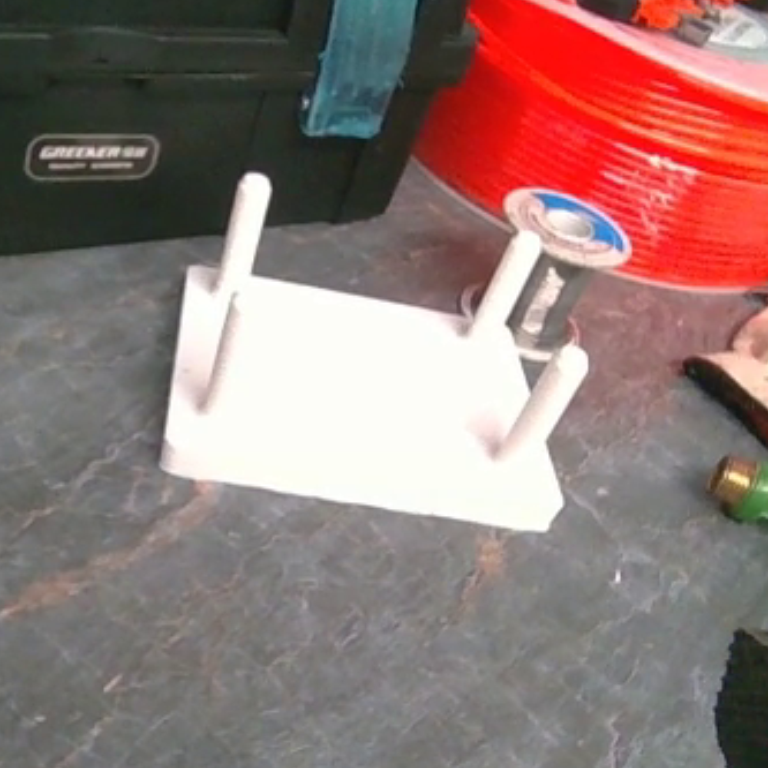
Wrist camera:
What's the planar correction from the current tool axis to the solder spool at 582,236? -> 0.137 m right; 0.044 m down
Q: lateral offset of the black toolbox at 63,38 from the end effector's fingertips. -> 0.094 m left
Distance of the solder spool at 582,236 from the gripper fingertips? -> 0.392 m
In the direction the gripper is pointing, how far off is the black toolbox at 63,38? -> 0.302 m
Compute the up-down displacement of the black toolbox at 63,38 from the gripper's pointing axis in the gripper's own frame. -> 0.051 m up
